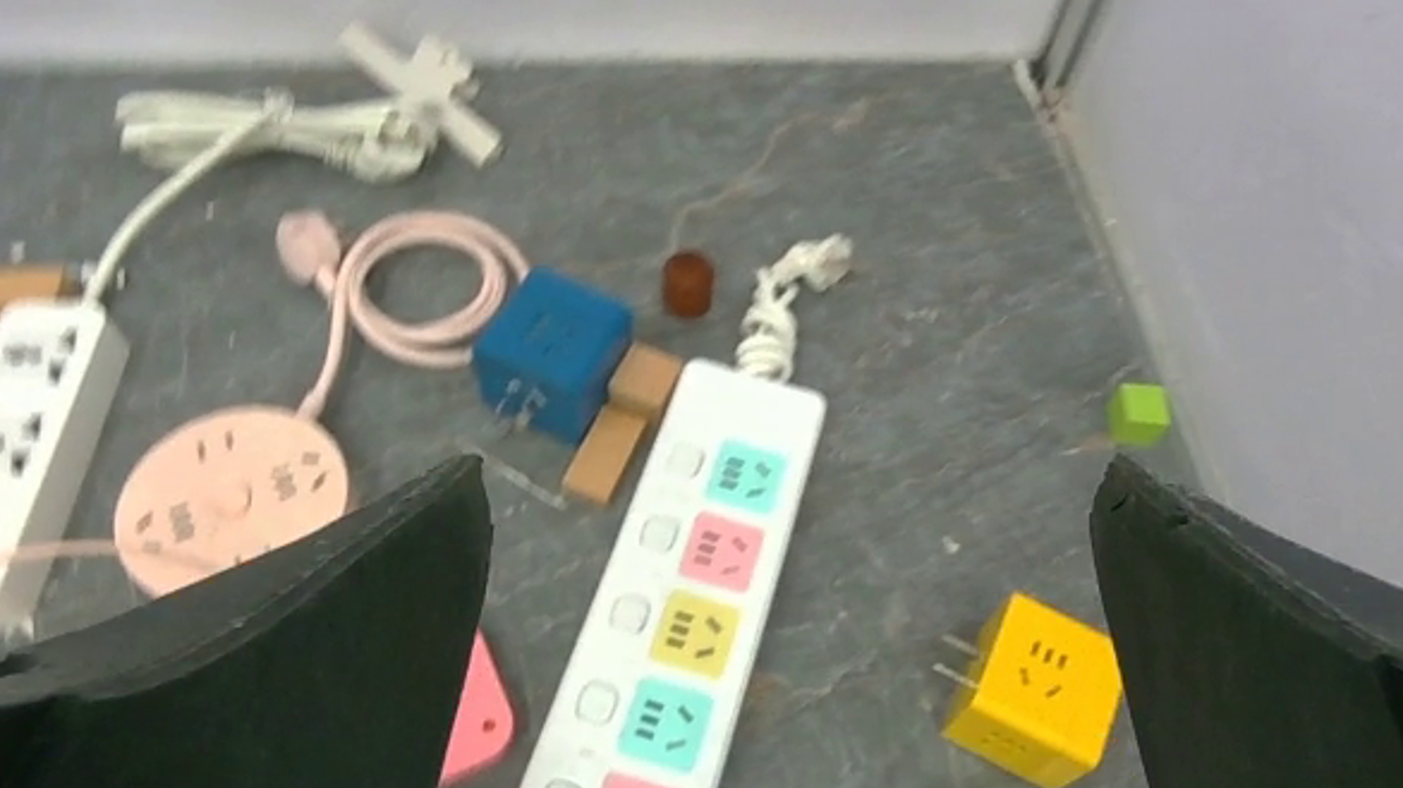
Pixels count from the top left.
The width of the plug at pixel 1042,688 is 64 mm.
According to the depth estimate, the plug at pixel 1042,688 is 447 mm from the camera.
